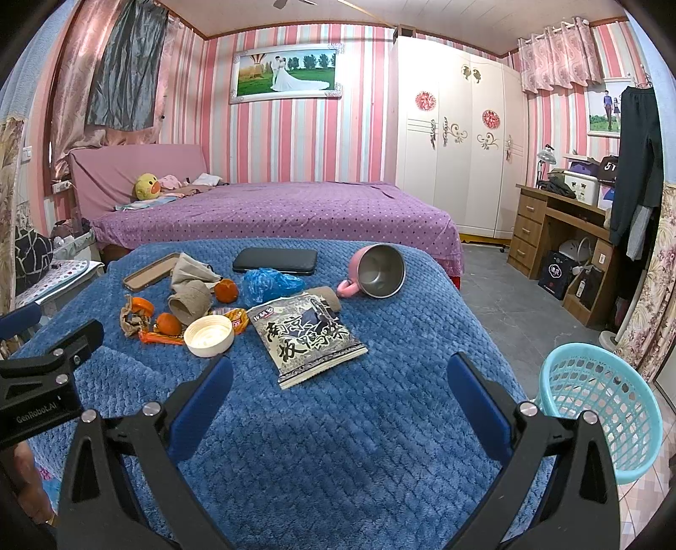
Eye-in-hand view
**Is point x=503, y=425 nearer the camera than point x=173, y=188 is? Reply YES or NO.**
YES

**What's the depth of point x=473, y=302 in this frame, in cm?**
138.6 centimetres

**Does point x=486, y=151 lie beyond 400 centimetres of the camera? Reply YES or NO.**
NO

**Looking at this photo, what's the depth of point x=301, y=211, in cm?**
110.8 centimetres

